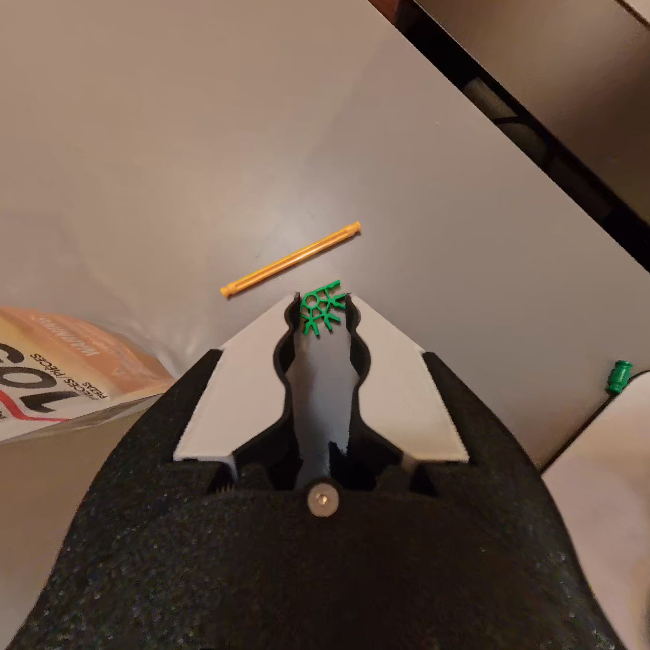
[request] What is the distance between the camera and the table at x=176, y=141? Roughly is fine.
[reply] approximately 16 centimeters
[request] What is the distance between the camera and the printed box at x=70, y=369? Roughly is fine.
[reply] approximately 10 centimeters
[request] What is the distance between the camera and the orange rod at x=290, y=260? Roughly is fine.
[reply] approximately 15 centimeters
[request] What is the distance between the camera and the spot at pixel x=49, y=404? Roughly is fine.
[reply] approximately 8 centimeters
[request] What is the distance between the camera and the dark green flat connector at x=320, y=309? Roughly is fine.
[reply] approximately 15 centimeters
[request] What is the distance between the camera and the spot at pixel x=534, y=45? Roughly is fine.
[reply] approximately 17 centimeters
